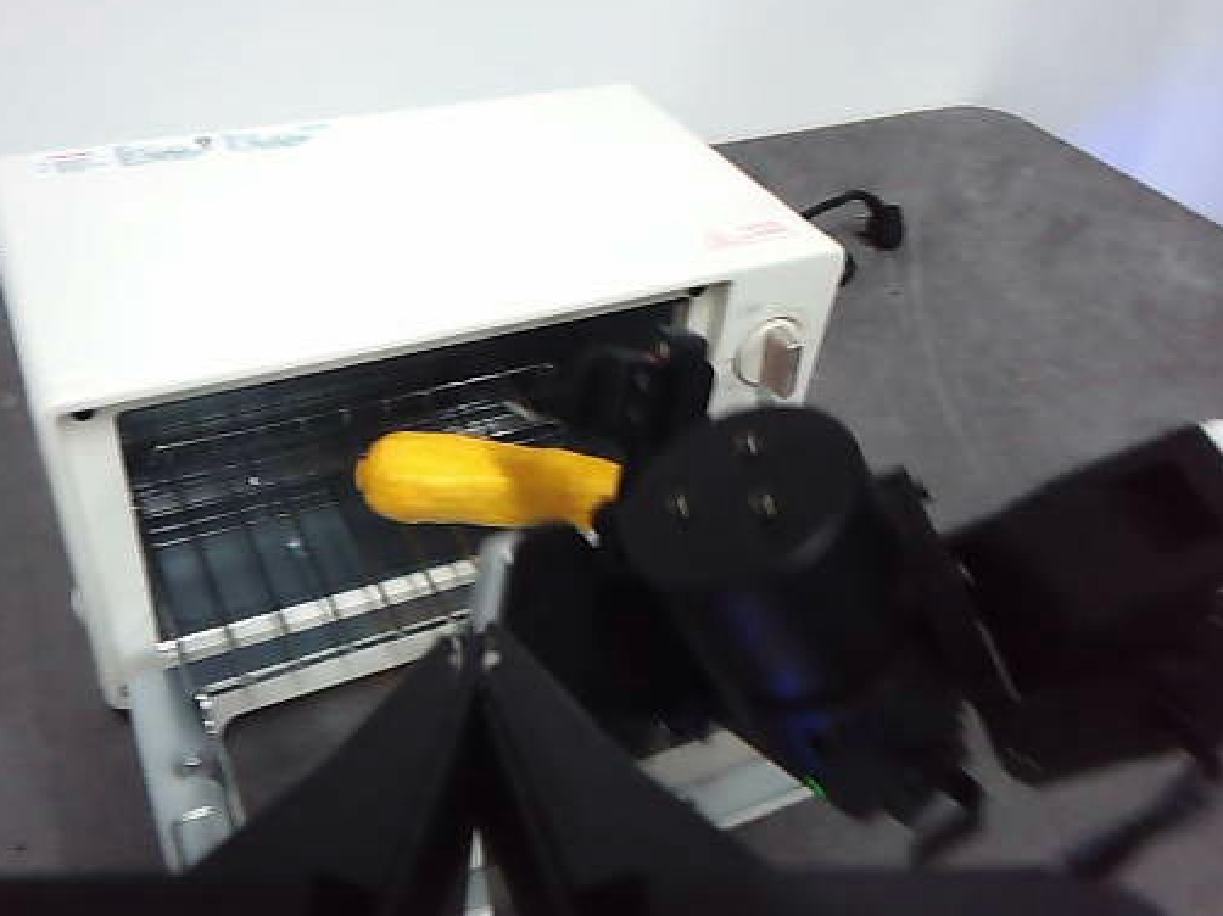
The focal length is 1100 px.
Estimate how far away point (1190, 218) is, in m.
0.98
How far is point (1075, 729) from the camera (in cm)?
27.0
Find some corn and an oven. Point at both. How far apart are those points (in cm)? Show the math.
Corn: at (481, 481), depth ≈ 47.5 cm
Oven: at (337, 218), depth ≈ 49.9 cm
Gap across the image ≈ 13.5 cm
Depth gap = 49.9 - 47.5 = 2.4 cm
Distance = √(gap across the image² + depth gap²) = √(13.5² + 2.4²) = 13.7 cm
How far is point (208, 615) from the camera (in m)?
0.51
